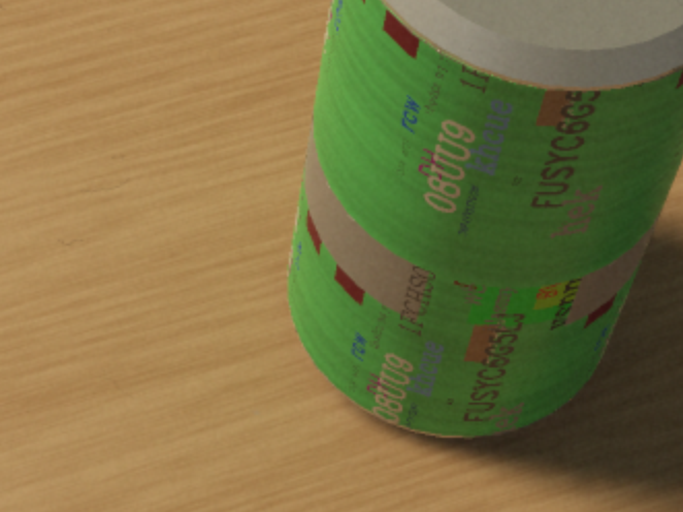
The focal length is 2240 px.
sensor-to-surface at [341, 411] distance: 17.2 inches
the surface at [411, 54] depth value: 13.6 inches
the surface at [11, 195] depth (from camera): 18.0 inches
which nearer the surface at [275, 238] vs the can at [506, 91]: the can at [506, 91]
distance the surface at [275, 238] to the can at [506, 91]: 5.0 inches
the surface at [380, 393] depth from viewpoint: 16.8 inches
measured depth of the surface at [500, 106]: 13.5 inches
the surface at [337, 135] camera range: 15.0 inches
